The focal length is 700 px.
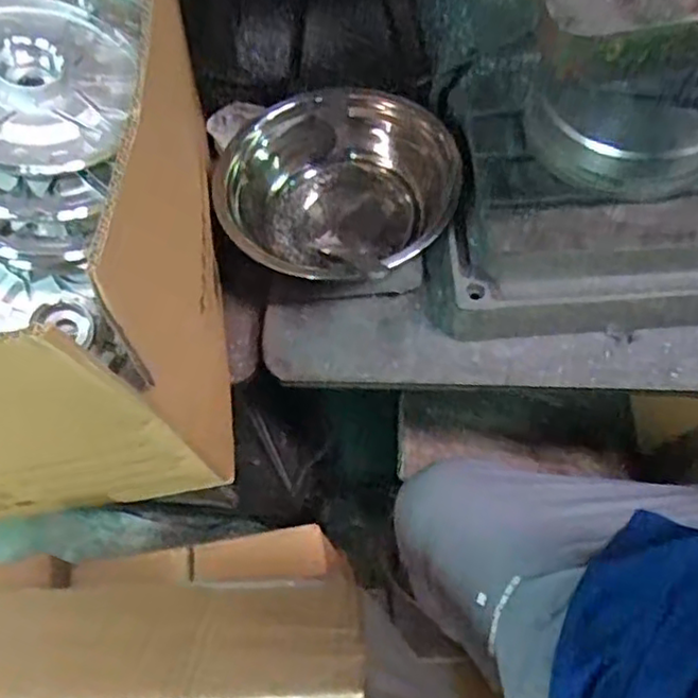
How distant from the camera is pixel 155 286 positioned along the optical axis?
57.1cm

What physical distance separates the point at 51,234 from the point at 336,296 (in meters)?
0.297

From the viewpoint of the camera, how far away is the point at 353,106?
71.0 cm

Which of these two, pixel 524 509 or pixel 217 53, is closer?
pixel 524 509

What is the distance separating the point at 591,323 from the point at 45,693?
51.1cm

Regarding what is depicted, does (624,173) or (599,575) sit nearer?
(599,575)

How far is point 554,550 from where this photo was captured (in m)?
0.551

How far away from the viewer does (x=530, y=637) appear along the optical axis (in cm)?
49.6

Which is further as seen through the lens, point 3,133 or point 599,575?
point 599,575

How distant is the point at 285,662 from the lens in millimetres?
455

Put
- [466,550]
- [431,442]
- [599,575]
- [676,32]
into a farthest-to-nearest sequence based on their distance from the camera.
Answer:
[431,442], [466,550], [599,575], [676,32]

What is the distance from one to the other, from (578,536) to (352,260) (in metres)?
0.299

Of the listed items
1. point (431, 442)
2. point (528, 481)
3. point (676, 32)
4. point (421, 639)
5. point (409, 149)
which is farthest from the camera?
point (421, 639)

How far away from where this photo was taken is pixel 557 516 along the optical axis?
59.2cm

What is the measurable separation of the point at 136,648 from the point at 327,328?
0.321 meters

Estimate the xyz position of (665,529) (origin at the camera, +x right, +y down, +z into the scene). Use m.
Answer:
(0.250, 0.143, 0.553)

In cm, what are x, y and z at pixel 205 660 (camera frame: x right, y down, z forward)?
(-9.4, 20.4, 46.4)

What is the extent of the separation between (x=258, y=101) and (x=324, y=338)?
31.9cm

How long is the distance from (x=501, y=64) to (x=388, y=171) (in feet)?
0.570

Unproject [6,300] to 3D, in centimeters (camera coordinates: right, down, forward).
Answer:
(-22.7, -3.2, 47.2)

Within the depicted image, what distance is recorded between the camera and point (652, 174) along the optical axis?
603 millimetres

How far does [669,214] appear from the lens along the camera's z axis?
615 mm

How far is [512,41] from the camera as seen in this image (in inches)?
29.12
